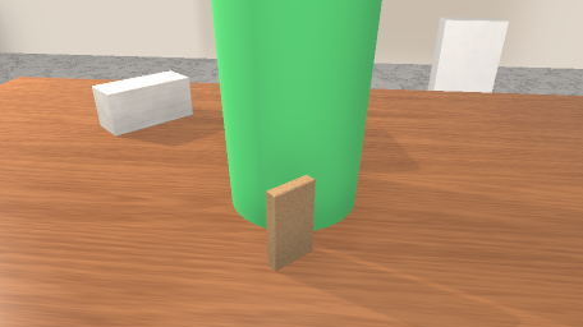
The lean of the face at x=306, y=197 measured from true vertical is 0°.
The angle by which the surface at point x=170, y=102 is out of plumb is 0°.
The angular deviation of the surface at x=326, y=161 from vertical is 2°.
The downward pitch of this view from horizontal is 27°.
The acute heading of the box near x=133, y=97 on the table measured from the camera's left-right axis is 45°.
